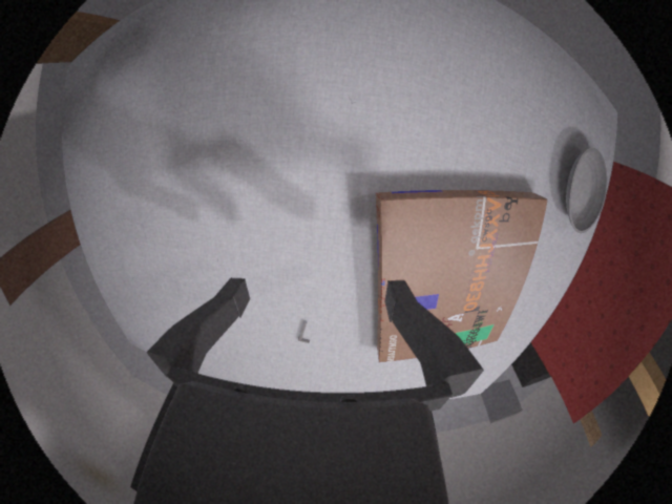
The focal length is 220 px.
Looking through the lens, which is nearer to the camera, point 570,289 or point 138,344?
point 138,344

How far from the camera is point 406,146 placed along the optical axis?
0.130 meters

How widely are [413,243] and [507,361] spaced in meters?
0.327

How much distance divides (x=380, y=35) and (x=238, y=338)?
319 mm

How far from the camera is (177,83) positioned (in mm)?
104

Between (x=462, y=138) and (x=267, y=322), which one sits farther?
(x=267, y=322)

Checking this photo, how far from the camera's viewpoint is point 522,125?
4.29 inches

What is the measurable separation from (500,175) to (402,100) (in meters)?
0.096

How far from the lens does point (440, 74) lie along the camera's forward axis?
0.102 metres

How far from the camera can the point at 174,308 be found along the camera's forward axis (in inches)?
8.59

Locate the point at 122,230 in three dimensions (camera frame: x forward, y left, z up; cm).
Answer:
(16.8, 24.7, 2.5)

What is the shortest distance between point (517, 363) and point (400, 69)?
1.486 metres

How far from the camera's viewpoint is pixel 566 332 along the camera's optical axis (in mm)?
316

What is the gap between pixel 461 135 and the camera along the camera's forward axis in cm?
12.2

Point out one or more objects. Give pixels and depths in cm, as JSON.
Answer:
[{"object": "hex key", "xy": [301, 333], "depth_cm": 21.4}, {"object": "box", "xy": [456, 258], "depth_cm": 14.6}, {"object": "bowl", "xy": [575, 196], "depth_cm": 12.4}]

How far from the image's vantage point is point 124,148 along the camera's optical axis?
0.410 feet

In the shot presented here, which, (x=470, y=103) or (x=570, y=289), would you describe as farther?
(x=570, y=289)

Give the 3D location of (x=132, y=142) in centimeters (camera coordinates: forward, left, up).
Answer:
(12.3, 18.9, 10.2)
